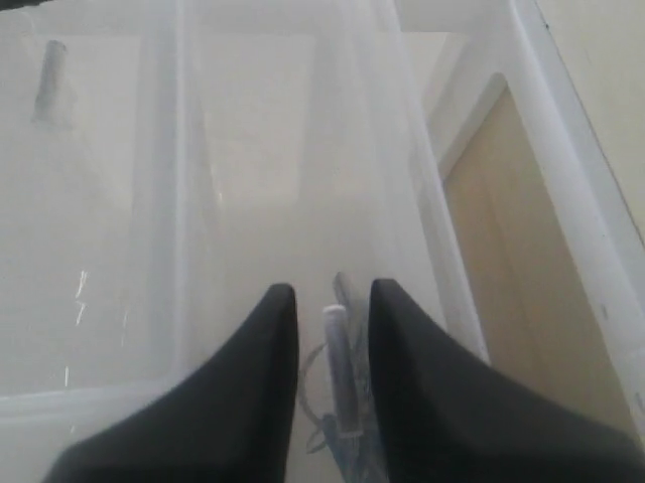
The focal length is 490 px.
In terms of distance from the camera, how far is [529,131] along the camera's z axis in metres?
0.22
